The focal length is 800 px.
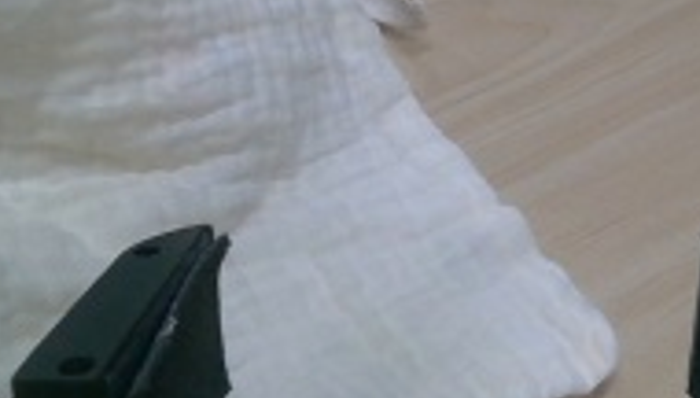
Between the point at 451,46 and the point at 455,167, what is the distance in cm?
6.1

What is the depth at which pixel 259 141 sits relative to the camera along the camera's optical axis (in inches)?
7.63

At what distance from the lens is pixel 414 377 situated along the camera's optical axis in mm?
167

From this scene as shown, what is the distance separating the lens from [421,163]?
0.698 feet

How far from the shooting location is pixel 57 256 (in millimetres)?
151

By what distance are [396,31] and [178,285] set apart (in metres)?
0.185

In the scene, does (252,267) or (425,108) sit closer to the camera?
(252,267)

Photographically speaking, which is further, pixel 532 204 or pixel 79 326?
pixel 532 204

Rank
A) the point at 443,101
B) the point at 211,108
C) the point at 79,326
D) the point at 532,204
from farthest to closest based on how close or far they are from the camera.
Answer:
the point at 443,101 > the point at 532,204 > the point at 211,108 > the point at 79,326

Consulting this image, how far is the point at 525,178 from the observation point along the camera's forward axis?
0.220 meters

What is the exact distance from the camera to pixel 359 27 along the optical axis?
230mm

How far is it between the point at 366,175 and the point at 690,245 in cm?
9.2

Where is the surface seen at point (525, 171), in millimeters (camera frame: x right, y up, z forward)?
(49, 8, 222)

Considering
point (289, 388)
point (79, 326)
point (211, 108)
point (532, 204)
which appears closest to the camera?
point (79, 326)

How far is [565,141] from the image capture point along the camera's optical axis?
236 millimetres

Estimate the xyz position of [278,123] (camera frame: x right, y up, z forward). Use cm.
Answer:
(-1.7, 1.8, 19.8)

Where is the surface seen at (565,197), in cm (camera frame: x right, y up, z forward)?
(5.9, 0.0, 21.8)

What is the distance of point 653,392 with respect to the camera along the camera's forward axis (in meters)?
0.178

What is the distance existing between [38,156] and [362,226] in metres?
0.074

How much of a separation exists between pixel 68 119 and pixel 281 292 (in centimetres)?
5.7

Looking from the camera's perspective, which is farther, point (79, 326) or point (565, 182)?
point (565, 182)

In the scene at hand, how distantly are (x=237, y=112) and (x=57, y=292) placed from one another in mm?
61

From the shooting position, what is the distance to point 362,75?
0.224 meters
